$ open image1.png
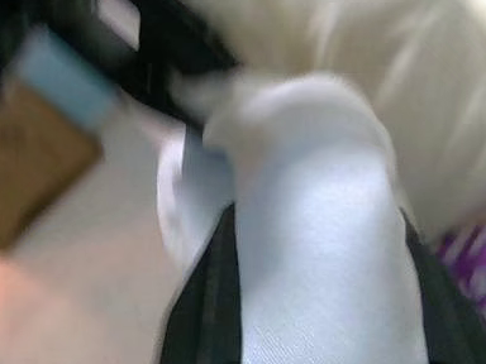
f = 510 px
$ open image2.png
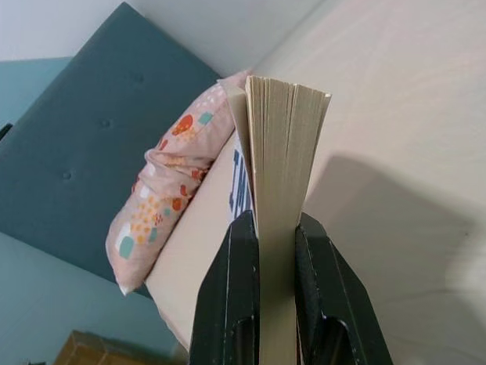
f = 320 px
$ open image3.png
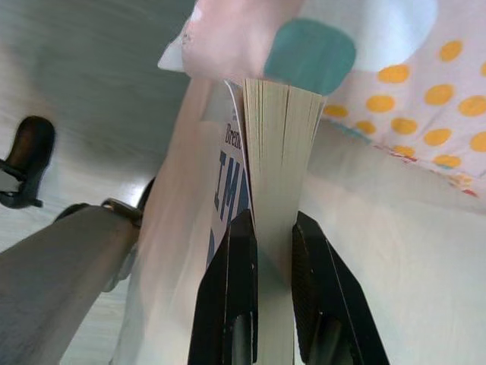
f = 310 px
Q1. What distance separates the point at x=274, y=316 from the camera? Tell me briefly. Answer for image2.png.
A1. Somewhere near 87 millimeters.

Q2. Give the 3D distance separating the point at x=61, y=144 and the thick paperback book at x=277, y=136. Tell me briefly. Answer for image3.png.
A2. Just about 650 millimeters.

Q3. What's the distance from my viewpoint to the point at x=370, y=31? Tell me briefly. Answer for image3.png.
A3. 162 millimeters from the camera.

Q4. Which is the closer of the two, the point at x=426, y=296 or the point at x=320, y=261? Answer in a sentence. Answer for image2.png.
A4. Pretty sure it's the point at x=320, y=261.

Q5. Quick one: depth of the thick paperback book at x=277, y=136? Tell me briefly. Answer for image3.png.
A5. Somewhere near 90 millimeters.

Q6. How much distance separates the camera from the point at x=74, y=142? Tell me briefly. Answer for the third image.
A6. Roughly 622 millimeters.

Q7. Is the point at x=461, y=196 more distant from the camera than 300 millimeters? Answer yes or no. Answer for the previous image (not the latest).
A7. No.

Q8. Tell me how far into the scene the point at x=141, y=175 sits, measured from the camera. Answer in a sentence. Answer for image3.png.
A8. That's 648 millimeters.

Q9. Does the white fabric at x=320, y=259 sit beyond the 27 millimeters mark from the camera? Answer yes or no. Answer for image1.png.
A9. Yes.

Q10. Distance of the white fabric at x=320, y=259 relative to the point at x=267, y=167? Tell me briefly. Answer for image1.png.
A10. Best guess: 19 millimeters.

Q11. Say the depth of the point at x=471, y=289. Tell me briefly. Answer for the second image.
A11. 119 millimeters from the camera.

